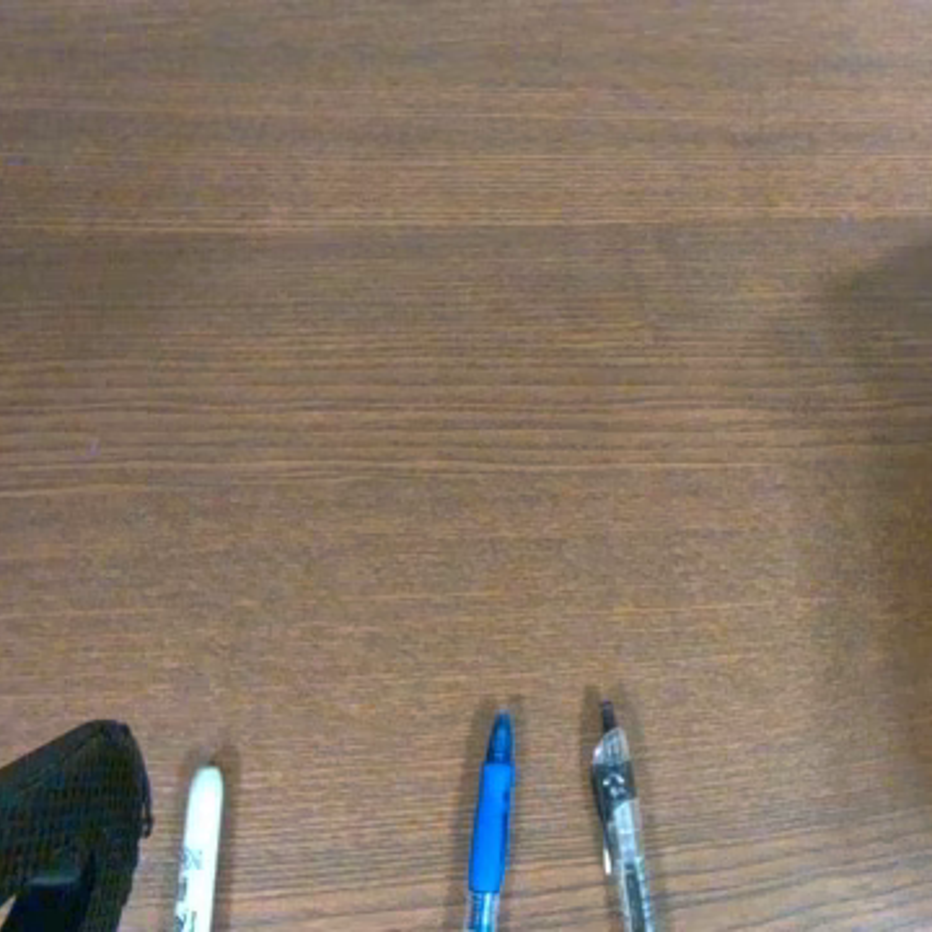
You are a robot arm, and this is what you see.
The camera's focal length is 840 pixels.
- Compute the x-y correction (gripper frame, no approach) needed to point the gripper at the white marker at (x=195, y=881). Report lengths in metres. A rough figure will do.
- 0.12 metres to the left, 0.17 metres down
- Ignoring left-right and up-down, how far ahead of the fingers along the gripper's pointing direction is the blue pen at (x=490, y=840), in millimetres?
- Around 125 millimetres
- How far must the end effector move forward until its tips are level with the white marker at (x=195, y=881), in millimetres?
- Around 114 millimetres
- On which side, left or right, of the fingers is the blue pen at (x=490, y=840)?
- Left
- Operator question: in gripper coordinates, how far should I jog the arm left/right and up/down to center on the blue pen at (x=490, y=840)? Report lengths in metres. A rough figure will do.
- 0.02 metres to the left, 0.16 metres down
